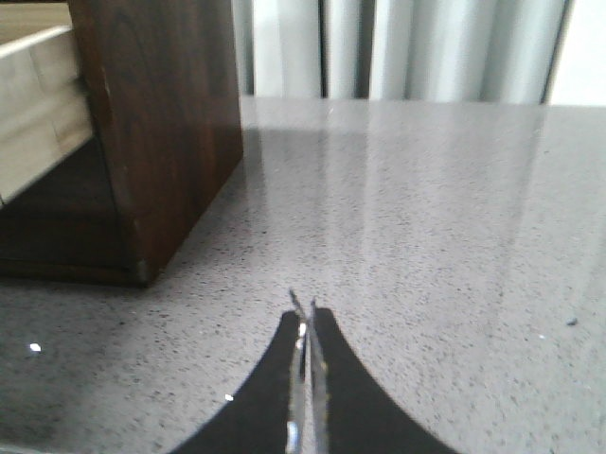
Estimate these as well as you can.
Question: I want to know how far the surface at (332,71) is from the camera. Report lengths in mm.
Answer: 716 mm.

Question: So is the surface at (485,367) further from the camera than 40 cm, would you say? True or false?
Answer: False.

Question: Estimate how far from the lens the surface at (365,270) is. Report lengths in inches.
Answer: 13.6 in.

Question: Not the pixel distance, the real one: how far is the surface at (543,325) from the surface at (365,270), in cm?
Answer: 12.0 cm.

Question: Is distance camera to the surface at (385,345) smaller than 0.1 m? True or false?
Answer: False.

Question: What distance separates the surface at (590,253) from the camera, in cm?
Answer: 35.9 cm.

